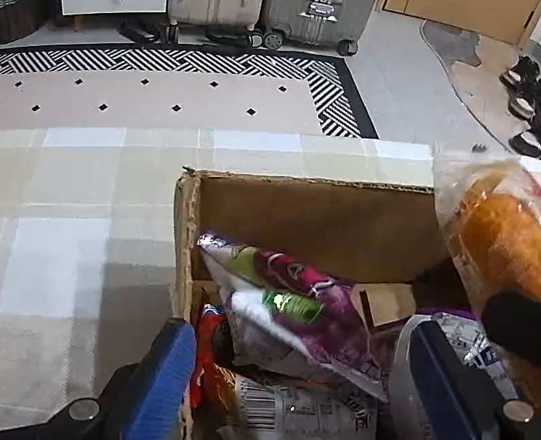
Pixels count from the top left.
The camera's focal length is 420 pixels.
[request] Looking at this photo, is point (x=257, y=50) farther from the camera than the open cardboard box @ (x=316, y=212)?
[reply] yes
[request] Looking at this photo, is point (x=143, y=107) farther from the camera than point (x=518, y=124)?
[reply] no
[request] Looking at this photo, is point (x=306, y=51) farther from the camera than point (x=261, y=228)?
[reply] yes
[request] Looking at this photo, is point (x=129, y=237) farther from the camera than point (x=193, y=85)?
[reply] no
